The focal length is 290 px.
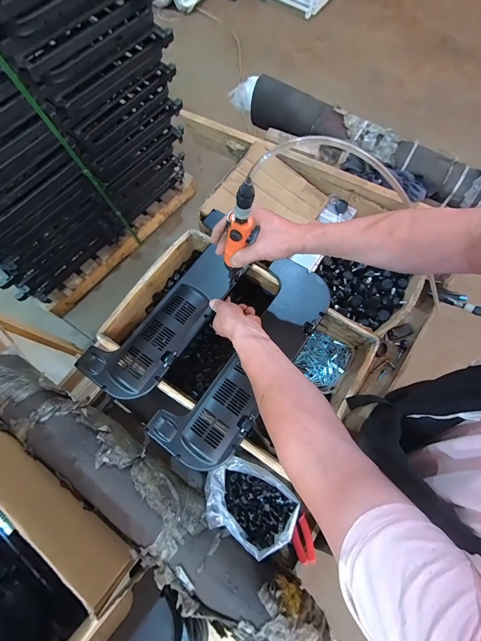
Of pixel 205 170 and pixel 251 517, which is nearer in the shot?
pixel 251 517

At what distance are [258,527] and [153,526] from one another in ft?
0.628

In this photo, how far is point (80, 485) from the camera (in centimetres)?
51.9

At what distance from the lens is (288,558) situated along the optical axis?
0.666 meters

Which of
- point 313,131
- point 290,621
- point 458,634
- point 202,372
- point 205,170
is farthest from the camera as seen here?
point 205,170

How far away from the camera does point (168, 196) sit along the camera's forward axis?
1.666 m

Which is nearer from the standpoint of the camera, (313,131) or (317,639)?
(317,639)

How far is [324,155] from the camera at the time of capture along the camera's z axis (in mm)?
822

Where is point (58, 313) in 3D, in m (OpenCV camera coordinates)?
(-0.933, -0.035, 1.459)

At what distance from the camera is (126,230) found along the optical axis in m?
1.537

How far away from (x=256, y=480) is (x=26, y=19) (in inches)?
49.47

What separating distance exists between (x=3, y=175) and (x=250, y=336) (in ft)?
3.511

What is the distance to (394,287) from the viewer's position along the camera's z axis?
28.75 inches

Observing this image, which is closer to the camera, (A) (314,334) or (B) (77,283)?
(A) (314,334)

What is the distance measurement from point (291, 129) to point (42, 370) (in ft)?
3.655

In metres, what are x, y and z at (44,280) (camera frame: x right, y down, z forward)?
(-0.952, -0.194, 1.383)

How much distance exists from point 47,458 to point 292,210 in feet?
2.603

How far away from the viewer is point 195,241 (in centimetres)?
74.4

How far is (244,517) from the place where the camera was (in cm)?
54.3

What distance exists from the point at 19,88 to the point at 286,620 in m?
1.357

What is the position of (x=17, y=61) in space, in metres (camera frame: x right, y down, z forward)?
(-0.607, -0.706, 0.776)

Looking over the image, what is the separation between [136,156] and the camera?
145.4 centimetres

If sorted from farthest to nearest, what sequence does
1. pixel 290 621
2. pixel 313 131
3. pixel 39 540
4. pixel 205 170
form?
pixel 205 170
pixel 313 131
pixel 290 621
pixel 39 540
